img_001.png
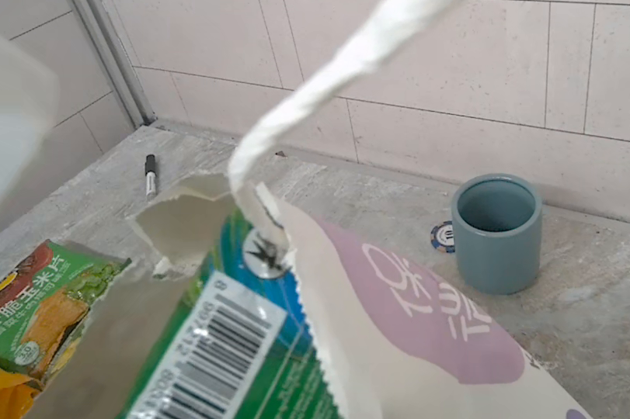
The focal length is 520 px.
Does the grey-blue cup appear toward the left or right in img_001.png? Right
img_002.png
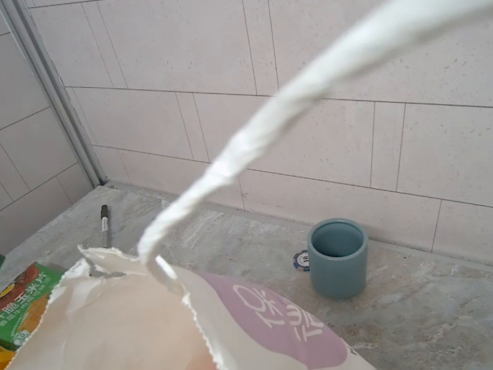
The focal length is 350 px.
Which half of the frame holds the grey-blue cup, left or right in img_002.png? Right
